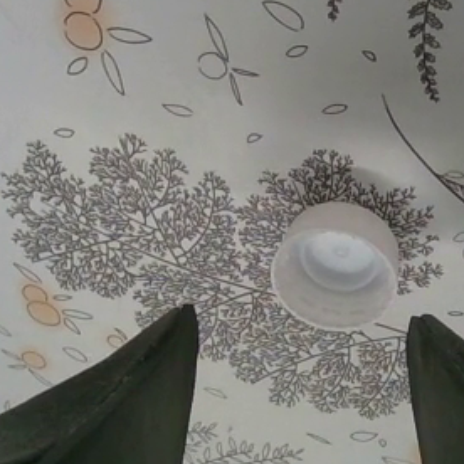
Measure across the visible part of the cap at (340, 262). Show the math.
Actual size ≈ 3.3 cm
Endpoints: (311, 323), (367, 210)
Apparent size = √((367 − 311)² + (323 − 210)²) = 126 px
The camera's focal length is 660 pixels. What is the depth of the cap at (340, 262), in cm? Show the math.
Distance from the camera = focal length × actual size ÷ apparent size = 660 × 3.3 ÷ 126 = 17.3 cm
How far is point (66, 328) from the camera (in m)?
0.21
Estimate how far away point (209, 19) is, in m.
0.14
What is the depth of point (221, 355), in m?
0.20
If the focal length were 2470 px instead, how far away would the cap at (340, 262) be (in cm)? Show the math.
Distance from the camera = focal length × actual size ÷ apparent size = 2470 × 3.3 ÷ 126 = 64.7 cm
